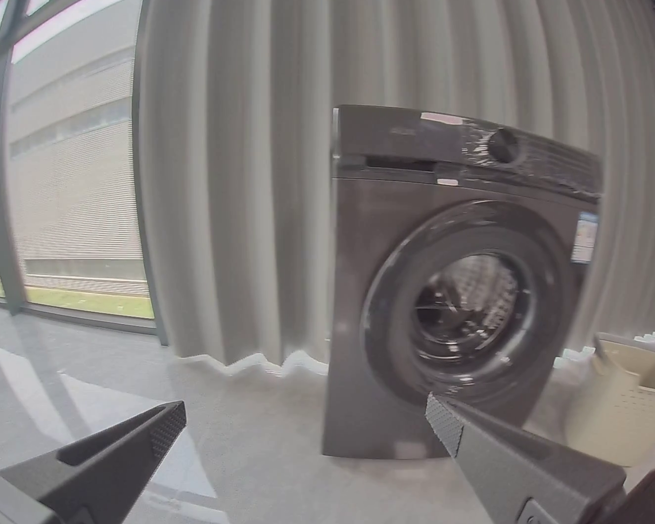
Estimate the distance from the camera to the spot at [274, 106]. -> The range from the camera to the spot at [274, 106] is 71.0 cm.
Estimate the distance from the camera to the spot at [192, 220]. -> The range from the camera to the spot at [192, 220] is 82.0 cm.
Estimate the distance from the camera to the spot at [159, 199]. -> The range from the camera to the spot at [159, 199] is 77.8 cm.
